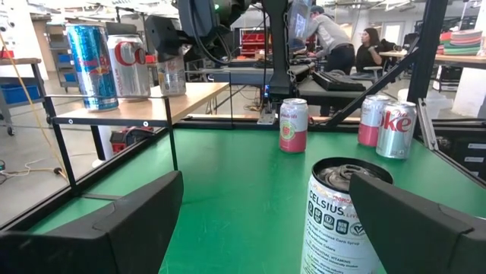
A person faces the camera. To push the blue can near 86,35 toward the Diet Coke can near 396,135, which way should they slide it, their left or right?

left

Suppose the Diet Coke can near 396,135 were placed in the blue can near 86,35's spot. Would it appear larger in the camera image than it does now?

yes

Was the camera aimed too far left to have the Diet Coke can near 396,135 centred?

yes

